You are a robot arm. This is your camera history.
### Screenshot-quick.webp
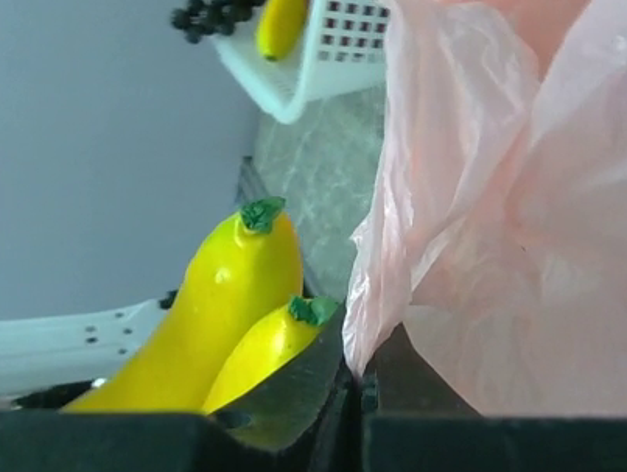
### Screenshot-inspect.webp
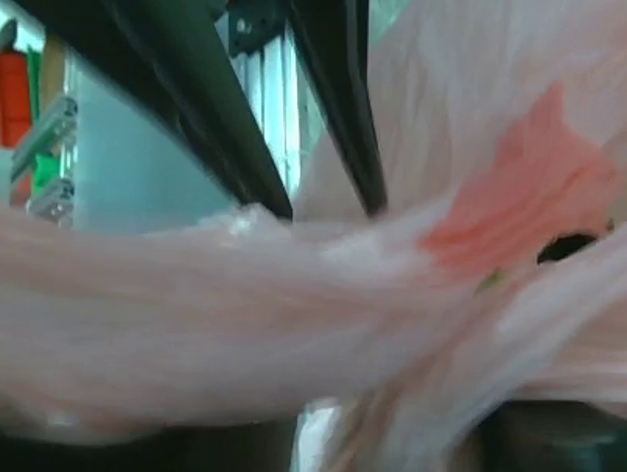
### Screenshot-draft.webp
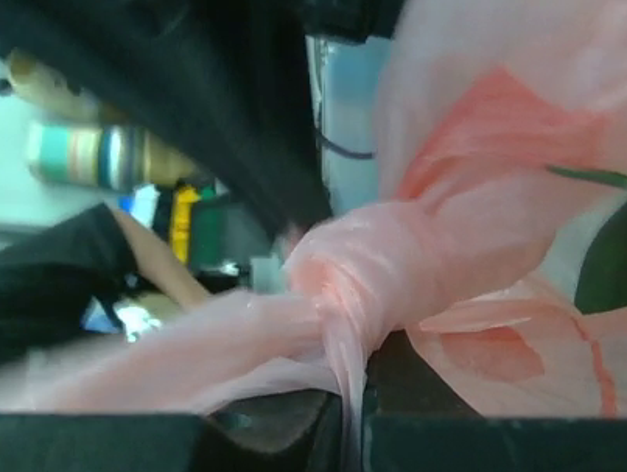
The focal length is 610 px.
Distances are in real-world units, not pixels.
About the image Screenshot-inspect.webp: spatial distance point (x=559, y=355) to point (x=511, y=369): 0.8 centimeters
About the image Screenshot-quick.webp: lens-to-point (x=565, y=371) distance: 20.1 centimeters
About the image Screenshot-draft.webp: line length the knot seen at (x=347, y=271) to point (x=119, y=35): 8.0 centimeters
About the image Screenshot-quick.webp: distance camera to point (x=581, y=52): 19.5 centimeters
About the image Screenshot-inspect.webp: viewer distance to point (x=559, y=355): 8.9 centimeters
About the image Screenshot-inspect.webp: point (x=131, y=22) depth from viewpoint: 9.5 centimeters
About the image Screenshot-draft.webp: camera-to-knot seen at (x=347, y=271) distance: 11.3 centimeters
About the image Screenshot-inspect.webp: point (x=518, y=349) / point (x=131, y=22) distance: 7.6 centimeters
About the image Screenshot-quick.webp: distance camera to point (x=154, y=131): 79.9 centimeters
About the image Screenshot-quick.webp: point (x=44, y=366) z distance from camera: 53.0 centimeters
